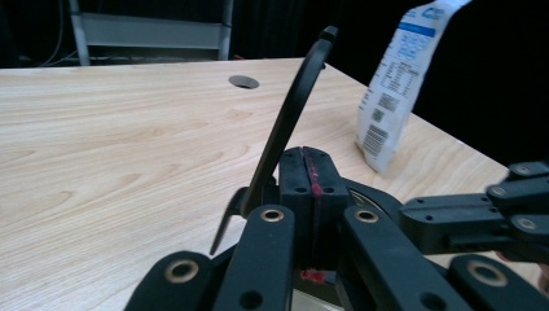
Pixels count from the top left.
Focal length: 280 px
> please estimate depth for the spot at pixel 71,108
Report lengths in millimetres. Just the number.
302
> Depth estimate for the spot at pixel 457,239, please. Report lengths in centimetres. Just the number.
12.1
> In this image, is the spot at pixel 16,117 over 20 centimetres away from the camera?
Yes
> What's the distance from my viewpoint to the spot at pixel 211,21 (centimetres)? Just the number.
160.5
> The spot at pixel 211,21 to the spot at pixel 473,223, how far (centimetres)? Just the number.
174.6
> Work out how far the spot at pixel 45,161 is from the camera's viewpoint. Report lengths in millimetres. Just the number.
238
